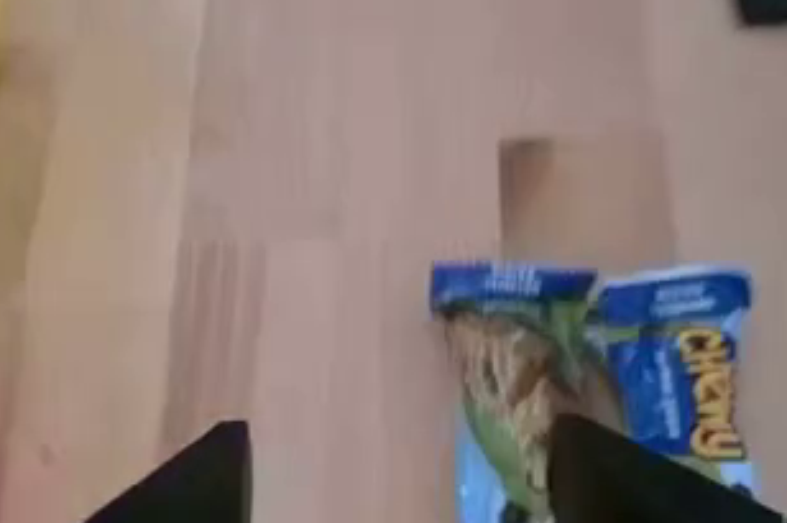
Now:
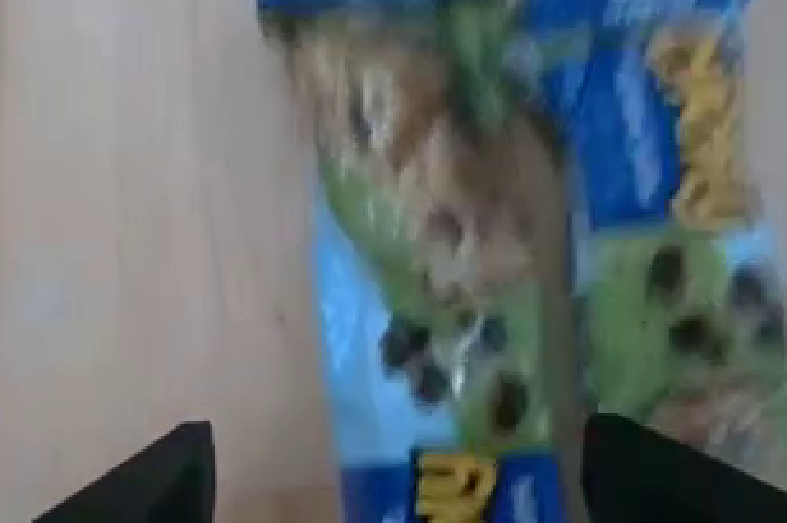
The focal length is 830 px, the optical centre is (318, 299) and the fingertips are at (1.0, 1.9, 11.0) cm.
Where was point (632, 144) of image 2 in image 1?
[666, 397]
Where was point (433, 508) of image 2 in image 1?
out of view
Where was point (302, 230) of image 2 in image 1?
[449, 446]
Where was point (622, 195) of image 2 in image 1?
[658, 430]
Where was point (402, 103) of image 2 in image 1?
[518, 365]
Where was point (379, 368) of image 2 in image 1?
out of view
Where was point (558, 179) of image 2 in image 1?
[620, 419]
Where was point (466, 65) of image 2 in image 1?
[560, 342]
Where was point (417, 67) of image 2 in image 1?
[529, 343]
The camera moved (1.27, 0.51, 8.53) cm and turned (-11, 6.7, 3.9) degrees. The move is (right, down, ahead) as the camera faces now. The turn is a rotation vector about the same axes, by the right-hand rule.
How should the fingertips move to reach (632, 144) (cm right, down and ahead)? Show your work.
Match in image 1: (666, 397)
Lens distortion: small
Corrected for the turn = (666, 397) rotated by (11, -6.7, -3.9) degrees = (556, 217)
Shift in x = 556 - 632 = -76 px
Pixels from centre = 556 - 318 = 238 px
Depth = (focal length × move right - pixels from centre × move ahead) / shift = (830 × 1.27 - 238 × 8.53) / (-76) = (1054.1 - 2030.14) / (-76) = -976.04 / (-76) = 12.8 cm
Right of the camera = (x - centre x) × depth / focal length = (632 - 318) × 12.8 / 830 = 4.8 cm
Down from the camera = (y - centre y) × depth / focal length = (144 - 299) × 12.8 / 830 = -2.4 cm
Offset = (right, down, depth) - fingertips = (4.8, -2.4, 12.8) - (1.0, 1.9, 11.0) = (3.8, -4.3, 1.8) cm
Would the fingertips close on that exact spot? no
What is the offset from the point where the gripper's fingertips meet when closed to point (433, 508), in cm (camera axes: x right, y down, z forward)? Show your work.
Match in image 1: out of view, so can't triangulate
Estimated depth ≈ 12.2 cm
Right of the camera = (x - centre x) × depth / focal length = (433 - 318) × 12.2 / 830 = 1.7 cm
Down from the camera = (y - centre y) × depth / focal length = (508 - 299) × 12.2 / 830 = 3.1 cm
Offset = (right, down, depth) - fingertips = (1.7, 3.1, 12.2) - (1.0, 1.9, 11.0) = (0.7, 1.2, 1.2) cm
Would the fingertips close on that exact spot? maybe
